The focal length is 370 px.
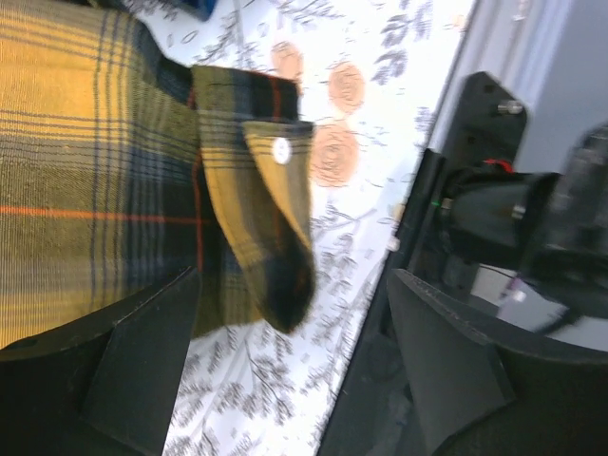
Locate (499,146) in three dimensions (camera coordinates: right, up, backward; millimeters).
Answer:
(153, 64, -278)

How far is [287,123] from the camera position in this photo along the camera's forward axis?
169 mm

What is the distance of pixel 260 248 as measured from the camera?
0.534ft

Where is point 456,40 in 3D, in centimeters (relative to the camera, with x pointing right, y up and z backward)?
(11.0, 13.1, -25.3)

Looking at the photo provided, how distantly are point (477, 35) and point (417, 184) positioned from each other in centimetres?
11.8

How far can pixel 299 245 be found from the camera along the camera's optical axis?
0.17 meters

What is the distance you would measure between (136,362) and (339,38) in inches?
7.77

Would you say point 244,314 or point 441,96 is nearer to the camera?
point 244,314

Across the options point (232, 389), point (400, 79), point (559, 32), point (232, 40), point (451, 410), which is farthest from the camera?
point (559, 32)

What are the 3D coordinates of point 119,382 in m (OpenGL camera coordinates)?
(-0.040, -0.034, -0.083)

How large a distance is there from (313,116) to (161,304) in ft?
0.46

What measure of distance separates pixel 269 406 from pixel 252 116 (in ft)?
0.54

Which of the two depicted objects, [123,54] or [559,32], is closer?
[123,54]

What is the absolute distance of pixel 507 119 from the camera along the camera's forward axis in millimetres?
279

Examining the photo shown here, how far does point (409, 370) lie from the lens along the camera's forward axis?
124mm

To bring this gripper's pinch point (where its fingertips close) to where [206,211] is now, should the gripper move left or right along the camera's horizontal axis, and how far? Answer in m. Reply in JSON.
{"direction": "left", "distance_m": 0.037}

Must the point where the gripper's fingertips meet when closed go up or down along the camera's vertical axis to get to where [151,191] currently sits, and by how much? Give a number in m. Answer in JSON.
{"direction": "up", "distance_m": 0.032}

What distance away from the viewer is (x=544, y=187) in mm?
211

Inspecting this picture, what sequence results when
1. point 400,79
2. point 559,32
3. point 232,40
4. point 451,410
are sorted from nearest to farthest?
point 451,410 → point 232,40 → point 400,79 → point 559,32

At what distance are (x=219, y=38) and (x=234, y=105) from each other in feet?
0.16

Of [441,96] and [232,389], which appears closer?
[232,389]

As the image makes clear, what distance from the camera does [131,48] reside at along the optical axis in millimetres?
130

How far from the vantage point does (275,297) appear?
0.17 m

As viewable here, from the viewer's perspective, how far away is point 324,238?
0.22 m

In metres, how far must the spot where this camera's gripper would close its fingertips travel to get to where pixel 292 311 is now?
0.03

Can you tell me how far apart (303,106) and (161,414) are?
0.534 feet

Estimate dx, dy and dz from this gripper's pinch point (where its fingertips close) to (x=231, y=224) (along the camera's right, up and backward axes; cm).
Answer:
(-2.6, 2.1, -0.6)
